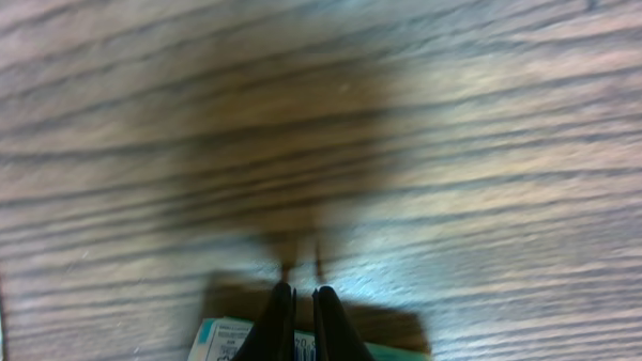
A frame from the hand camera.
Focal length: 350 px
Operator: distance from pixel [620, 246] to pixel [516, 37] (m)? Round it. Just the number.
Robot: 0.07
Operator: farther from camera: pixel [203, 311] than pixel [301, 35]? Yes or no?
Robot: Yes
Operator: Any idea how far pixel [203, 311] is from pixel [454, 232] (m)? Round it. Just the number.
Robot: 0.08
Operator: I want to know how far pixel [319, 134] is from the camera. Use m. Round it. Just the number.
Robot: 0.09
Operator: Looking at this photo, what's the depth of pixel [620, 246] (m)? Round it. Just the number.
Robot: 0.11
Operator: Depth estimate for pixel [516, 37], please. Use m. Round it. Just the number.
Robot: 0.09
